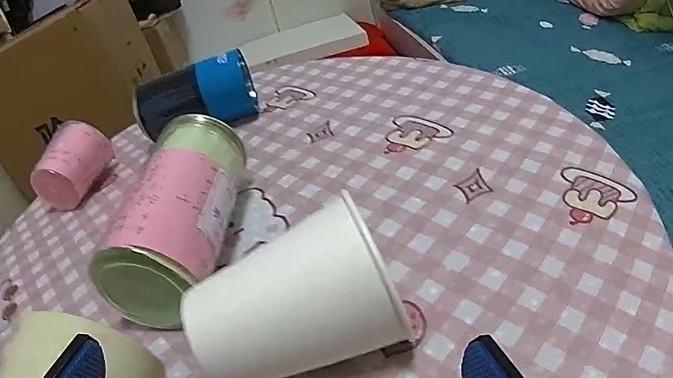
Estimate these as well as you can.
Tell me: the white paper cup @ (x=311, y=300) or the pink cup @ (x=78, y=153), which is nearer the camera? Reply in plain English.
Out of the white paper cup @ (x=311, y=300) and the pink cup @ (x=78, y=153), closest to the camera is the white paper cup.
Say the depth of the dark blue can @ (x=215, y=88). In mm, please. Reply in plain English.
The camera sees the dark blue can @ (x=215, y=88) at a depth of 390 mm.
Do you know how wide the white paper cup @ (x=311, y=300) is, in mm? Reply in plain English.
The width of the white paper cup @ (x=311, y=300) is 55 mm.
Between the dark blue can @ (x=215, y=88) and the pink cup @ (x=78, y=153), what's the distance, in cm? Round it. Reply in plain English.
The dark blue can @ (x=215, y=88) and the pink cup @ (x=78, y=153) sit about 14 cm from each other.
